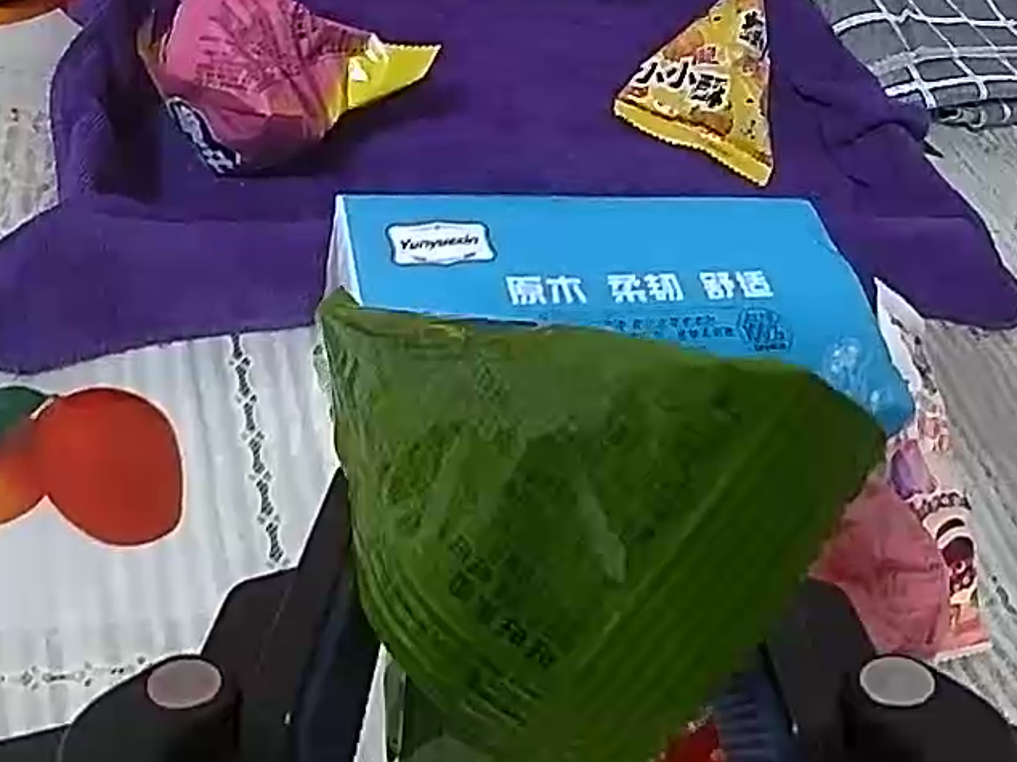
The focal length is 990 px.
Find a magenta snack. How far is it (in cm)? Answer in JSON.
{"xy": [249, 72], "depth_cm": 29.1}
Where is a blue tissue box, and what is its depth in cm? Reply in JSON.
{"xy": [602, 281], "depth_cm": 26.2}
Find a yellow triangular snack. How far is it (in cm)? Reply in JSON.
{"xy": [706, 89], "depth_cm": 40.7}
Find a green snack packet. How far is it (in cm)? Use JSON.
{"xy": [570, 546], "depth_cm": 7.2}
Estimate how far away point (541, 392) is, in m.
0.078
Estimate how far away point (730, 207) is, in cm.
30.1
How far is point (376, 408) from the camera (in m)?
0.094
